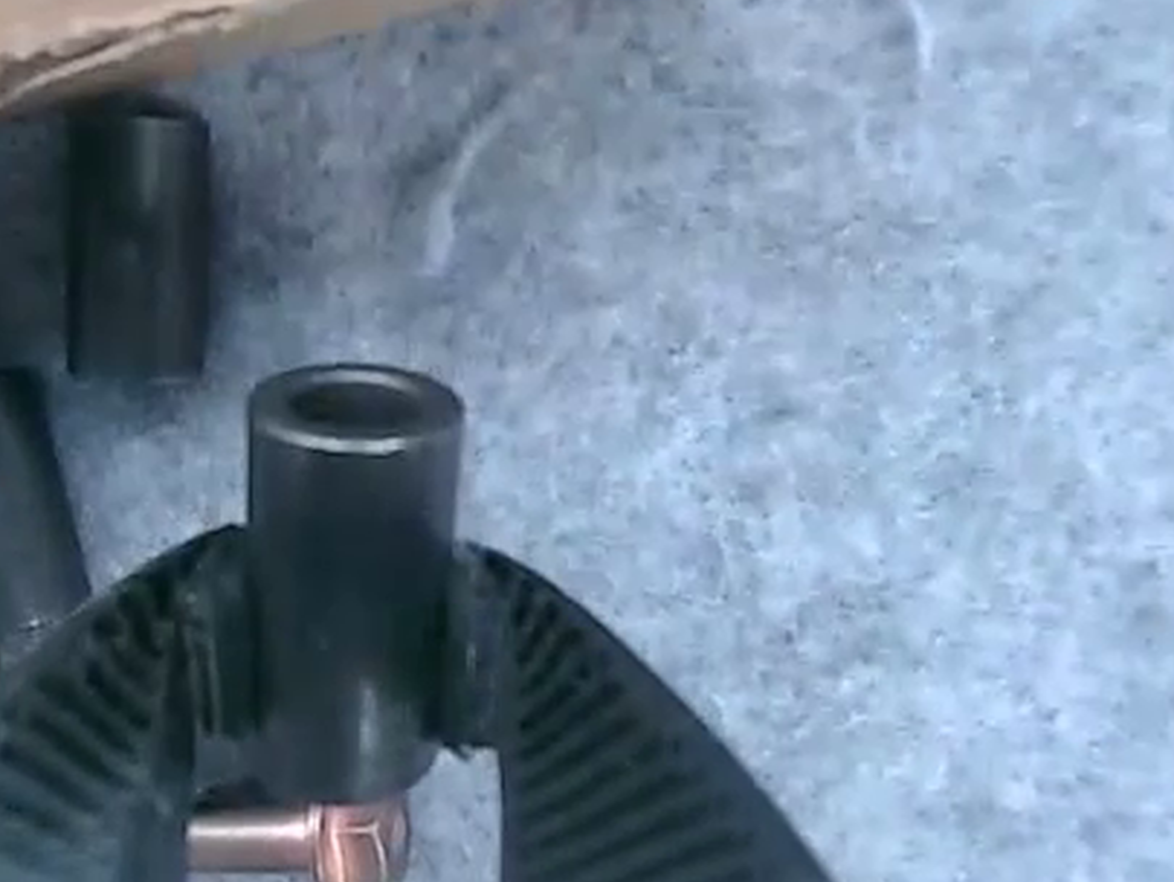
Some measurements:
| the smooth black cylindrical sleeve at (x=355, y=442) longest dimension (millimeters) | 39 |
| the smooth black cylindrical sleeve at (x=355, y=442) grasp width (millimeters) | 18 |
